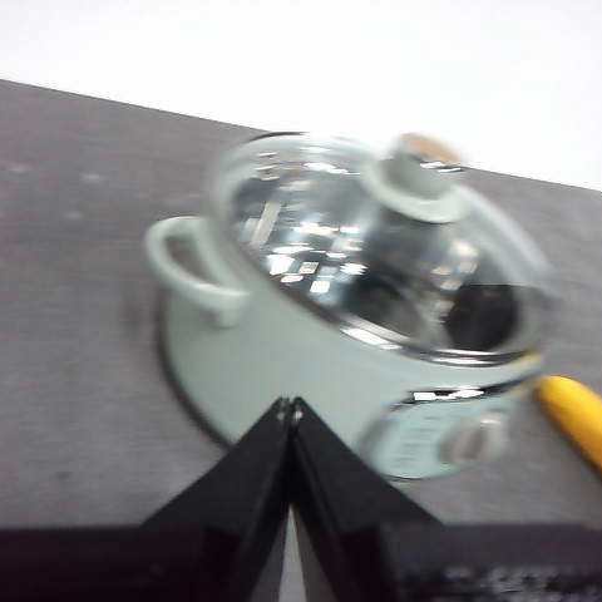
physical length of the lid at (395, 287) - 22.8 centimetres.
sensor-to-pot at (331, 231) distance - 45.2 centimetres.
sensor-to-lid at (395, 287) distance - 47.3 centimetres.
